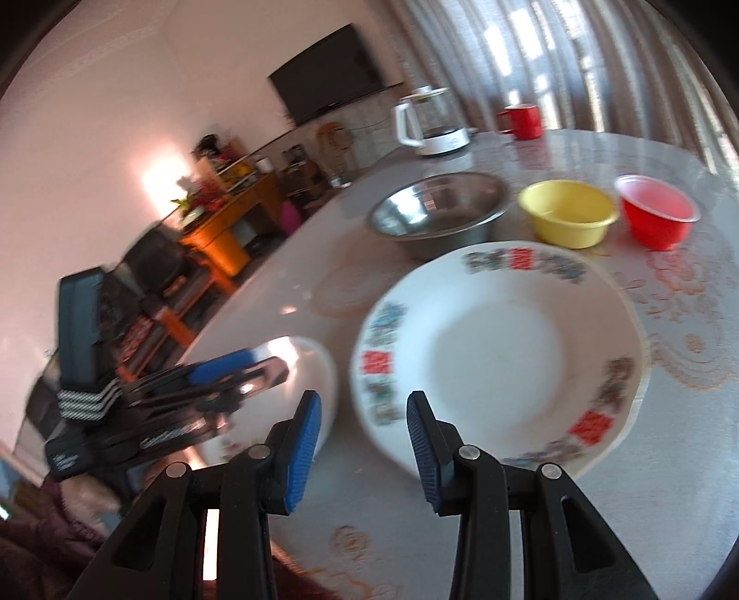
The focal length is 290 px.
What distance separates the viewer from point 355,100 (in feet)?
5.484

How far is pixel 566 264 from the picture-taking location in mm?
178

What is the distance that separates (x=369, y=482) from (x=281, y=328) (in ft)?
0.736

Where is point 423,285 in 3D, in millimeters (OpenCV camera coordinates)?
(51, -32, 236)

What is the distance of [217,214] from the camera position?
2.296 m

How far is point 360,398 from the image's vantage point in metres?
0.176

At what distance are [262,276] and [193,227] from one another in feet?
8.211

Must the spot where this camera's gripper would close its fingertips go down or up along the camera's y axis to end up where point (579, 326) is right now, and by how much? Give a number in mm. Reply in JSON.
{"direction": "up", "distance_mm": 34}

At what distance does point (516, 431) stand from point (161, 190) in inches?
131.15

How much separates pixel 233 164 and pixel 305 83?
1.354m

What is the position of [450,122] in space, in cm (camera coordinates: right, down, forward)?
(20.9, -48.3, 53.7)

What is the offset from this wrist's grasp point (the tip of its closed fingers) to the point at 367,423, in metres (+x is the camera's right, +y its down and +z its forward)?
(0.002, 0.023, 0.031)

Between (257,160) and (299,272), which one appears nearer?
(299,272)

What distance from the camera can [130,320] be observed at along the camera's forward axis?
78.98 inches

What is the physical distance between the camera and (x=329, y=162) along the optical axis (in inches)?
86.55

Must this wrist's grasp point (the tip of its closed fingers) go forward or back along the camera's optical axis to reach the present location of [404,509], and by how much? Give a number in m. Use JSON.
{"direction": "forward", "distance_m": 0.023}

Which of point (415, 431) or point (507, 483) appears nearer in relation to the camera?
point (507, 483)

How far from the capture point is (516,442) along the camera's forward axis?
137 mm

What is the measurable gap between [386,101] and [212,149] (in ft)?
6.639

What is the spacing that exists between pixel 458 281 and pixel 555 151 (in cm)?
49.1

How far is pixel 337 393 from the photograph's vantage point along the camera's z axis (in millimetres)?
241

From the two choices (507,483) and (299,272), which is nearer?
(507,483)

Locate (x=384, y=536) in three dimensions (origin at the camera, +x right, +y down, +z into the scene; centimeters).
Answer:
(1.3, 13.7, 14.4)

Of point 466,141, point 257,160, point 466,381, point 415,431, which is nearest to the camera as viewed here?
point 415,431

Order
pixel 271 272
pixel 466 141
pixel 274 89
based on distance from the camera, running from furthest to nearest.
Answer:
pixel 274 89 > pixel 466 141 > pixel 271 272

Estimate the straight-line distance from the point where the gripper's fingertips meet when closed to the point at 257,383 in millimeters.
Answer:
85

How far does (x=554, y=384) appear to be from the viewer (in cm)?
15.1
